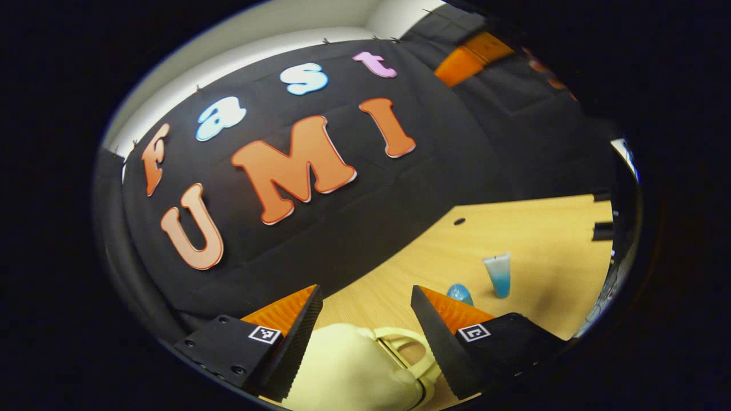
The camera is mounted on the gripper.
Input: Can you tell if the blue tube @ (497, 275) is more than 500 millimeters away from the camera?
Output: no
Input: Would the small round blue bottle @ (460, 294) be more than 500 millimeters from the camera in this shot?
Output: no
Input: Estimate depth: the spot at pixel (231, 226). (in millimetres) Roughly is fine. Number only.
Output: 548
